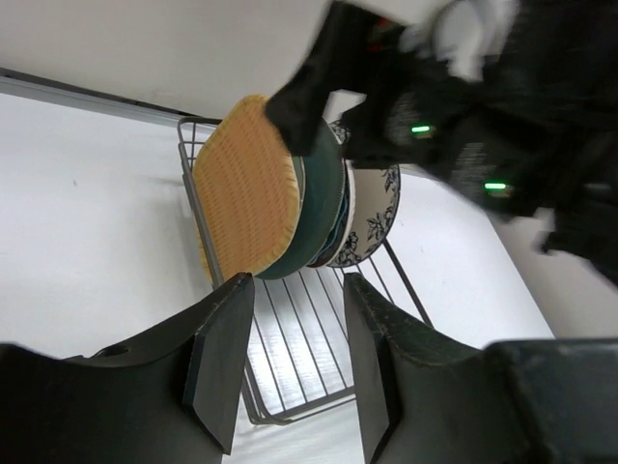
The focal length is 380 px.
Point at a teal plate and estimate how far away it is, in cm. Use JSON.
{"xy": [324, 166], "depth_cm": 43.0}
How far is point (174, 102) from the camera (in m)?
0.654
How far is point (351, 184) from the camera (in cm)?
43.0
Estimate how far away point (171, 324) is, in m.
0.092
